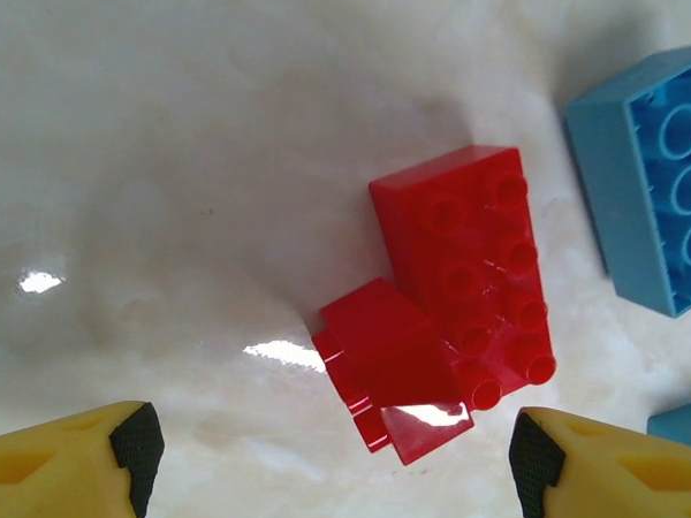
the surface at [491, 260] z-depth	10.9 cm
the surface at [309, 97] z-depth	10.6 cm
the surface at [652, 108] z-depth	11.1 cm
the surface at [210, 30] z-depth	9.7 cm
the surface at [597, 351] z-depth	15.3 cm
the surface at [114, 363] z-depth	10.9 cm
